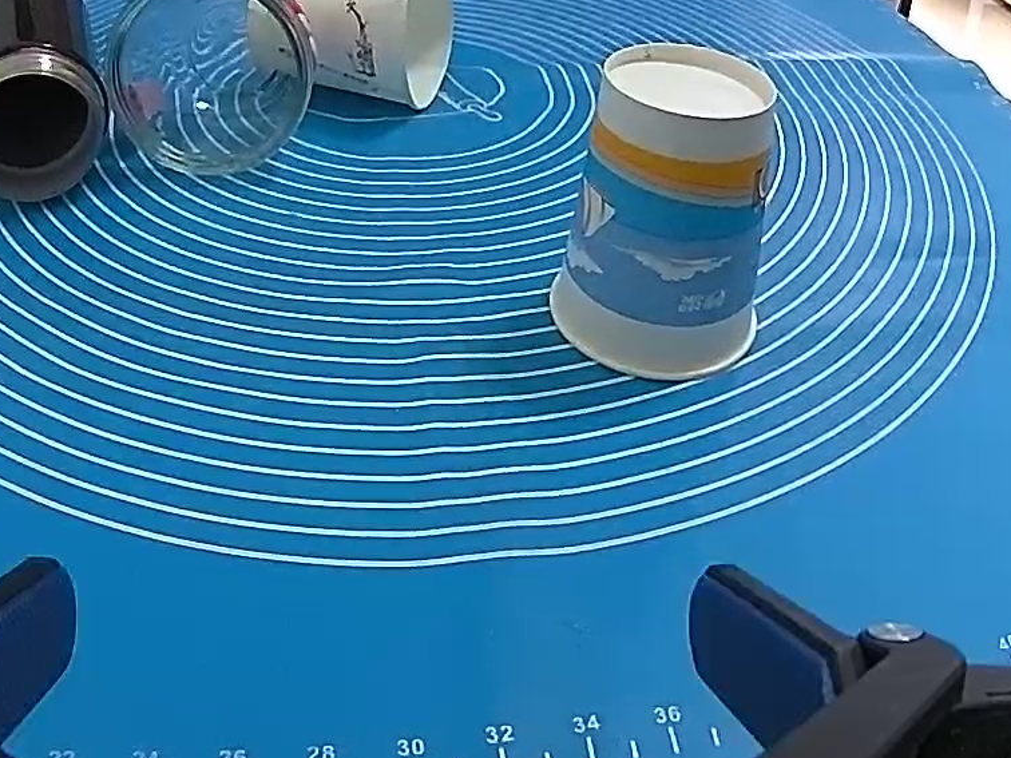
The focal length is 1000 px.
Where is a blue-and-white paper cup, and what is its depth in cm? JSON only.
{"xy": [666, 210], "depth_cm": 27.4}
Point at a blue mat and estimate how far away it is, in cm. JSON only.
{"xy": [363, 477], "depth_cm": 27.2}
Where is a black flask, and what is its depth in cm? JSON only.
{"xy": [26, 64], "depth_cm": 35.5}
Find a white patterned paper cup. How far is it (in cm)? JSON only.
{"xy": [369, 28], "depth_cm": 41.0}
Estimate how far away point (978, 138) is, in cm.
43.9
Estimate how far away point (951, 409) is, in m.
0.29
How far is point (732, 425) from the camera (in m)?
0.28
